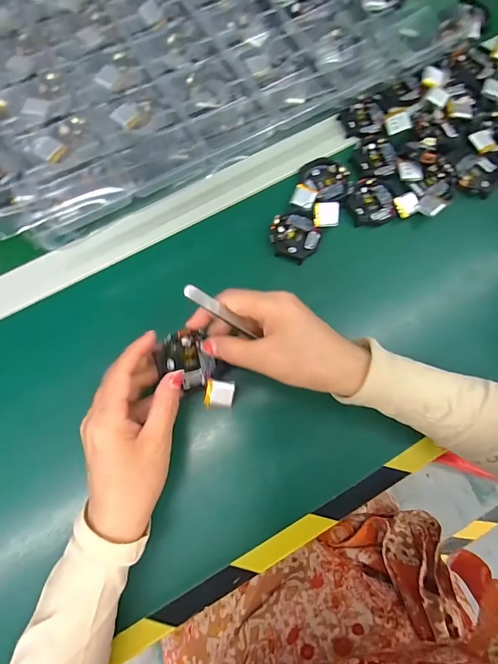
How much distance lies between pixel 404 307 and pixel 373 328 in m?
0.058

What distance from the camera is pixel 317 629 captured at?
0.349 m

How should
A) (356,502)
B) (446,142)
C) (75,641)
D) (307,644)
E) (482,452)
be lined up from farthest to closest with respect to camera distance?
(446,142) > (307,644) > (356,502) > (482,452) > (75,641)

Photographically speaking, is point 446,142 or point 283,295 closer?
point 283,295

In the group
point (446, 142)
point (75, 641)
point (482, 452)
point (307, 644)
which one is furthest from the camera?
point (446, 142)

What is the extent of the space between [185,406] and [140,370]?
0.318 feet

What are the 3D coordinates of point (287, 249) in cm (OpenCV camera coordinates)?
(3.8, -8.2, 35.9)

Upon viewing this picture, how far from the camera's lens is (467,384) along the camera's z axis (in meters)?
0.271

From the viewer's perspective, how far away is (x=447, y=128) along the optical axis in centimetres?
38.3

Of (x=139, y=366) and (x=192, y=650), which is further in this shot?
(x=192, y=650)

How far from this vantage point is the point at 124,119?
0.340m

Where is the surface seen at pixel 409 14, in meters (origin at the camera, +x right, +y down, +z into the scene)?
(0.163, -0.322, 0.369)

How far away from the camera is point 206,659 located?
390mm

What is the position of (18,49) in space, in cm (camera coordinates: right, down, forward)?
(-23.1, -28.4, 36.5)

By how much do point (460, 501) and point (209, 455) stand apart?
0.978 m

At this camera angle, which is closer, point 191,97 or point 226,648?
point 191,97

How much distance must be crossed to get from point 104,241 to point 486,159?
1.313 feet

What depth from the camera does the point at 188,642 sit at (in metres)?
0.404

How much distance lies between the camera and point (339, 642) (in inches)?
13.20

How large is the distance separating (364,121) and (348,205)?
10.5 cm

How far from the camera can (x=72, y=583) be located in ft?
0.766

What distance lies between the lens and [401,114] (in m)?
0.376
